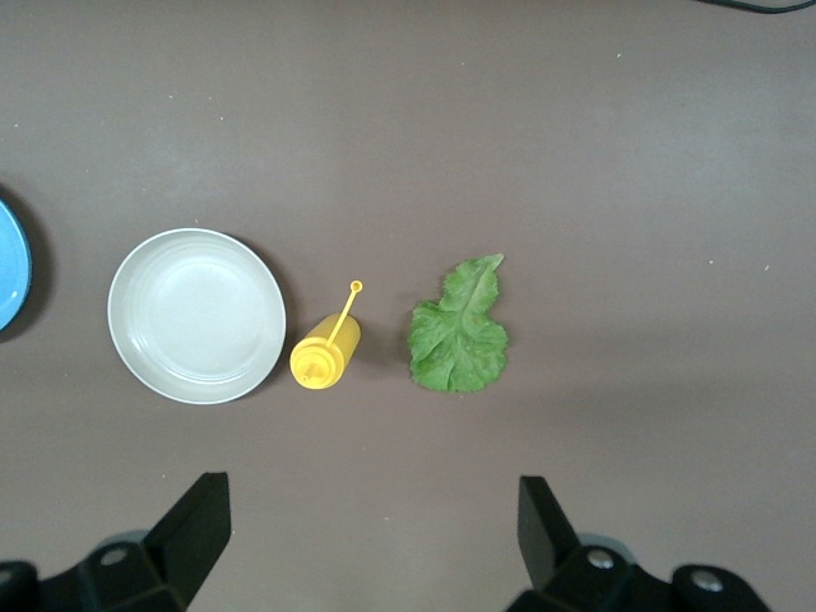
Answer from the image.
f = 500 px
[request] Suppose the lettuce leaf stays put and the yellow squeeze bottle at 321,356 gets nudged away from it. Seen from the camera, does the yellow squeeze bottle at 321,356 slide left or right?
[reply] left
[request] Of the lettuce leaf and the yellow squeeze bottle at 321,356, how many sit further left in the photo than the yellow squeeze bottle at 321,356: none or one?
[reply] none
